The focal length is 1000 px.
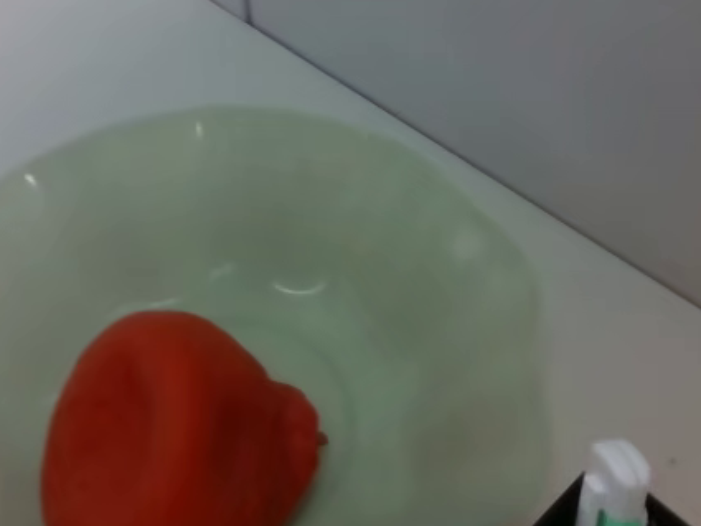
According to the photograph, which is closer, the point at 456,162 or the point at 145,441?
the point at 145,441

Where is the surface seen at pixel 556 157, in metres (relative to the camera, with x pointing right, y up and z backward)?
(0.079, 0.041, -0.383)

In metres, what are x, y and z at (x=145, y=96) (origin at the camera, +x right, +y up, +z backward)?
(-0.096, 0.078, -0.469)

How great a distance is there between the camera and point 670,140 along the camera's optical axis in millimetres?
337

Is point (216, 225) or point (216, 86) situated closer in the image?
point (216, 225)

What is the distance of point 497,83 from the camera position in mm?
379

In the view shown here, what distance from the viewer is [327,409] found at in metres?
0.36

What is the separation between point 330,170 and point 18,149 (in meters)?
0.16

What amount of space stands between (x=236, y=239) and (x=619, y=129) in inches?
5.92

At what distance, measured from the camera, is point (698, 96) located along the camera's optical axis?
1.039 feet

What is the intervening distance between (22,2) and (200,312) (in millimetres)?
224

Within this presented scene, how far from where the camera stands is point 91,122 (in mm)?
459

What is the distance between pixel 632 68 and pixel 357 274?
0.13m

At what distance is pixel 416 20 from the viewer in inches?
15.37

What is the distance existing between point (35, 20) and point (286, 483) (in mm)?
301

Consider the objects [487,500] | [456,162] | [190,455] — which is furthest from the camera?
[456,162]

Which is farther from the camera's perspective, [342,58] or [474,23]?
[342,58]

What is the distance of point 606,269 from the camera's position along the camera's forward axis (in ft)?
1.32

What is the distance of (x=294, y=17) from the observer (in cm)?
45.4

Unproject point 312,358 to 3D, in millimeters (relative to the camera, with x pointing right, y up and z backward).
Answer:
(-14, -36, -378)

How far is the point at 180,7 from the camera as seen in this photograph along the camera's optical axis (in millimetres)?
508

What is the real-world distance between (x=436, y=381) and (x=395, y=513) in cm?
5.0

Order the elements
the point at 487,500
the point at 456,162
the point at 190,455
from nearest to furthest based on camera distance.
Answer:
the point at 190,455 < the point at 487,500 < the point at 456,162
